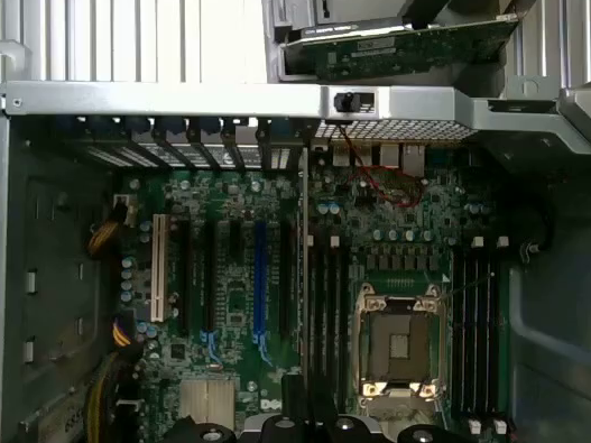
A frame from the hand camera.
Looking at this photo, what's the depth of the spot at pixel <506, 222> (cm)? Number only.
37.9
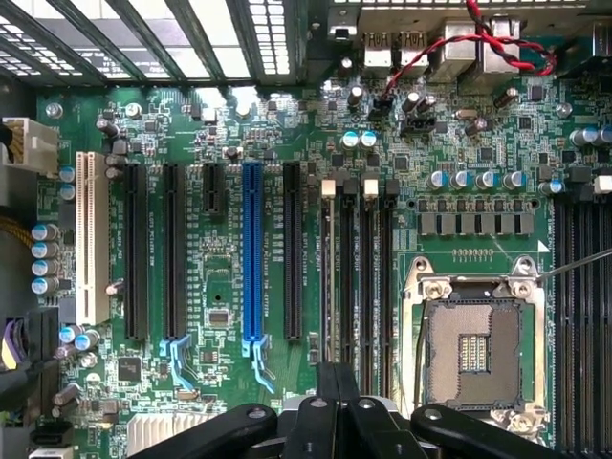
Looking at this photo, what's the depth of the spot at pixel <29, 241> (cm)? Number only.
19.6
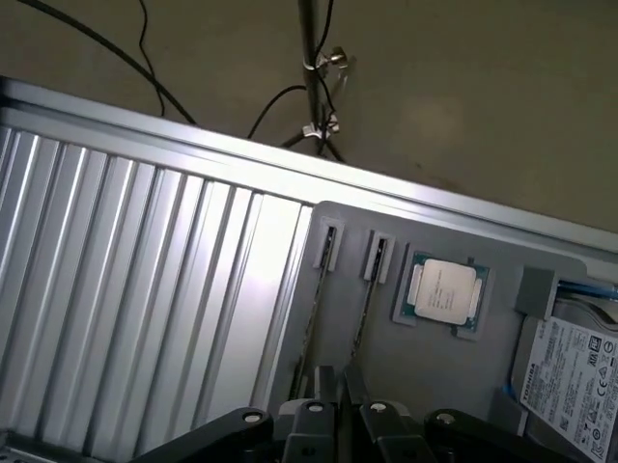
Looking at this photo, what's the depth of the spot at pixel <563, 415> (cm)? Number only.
21.1
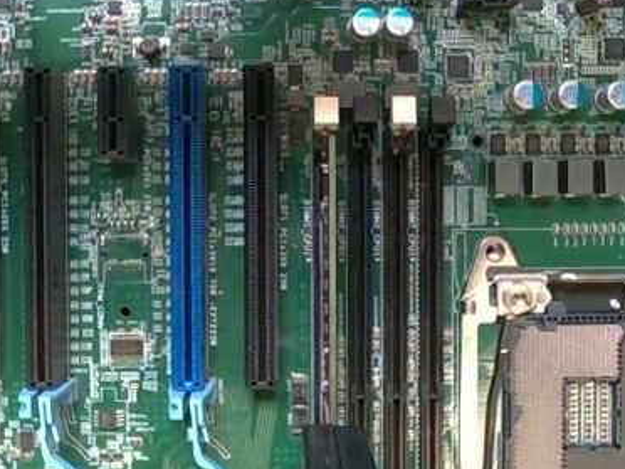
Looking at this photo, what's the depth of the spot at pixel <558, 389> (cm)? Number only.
19.8
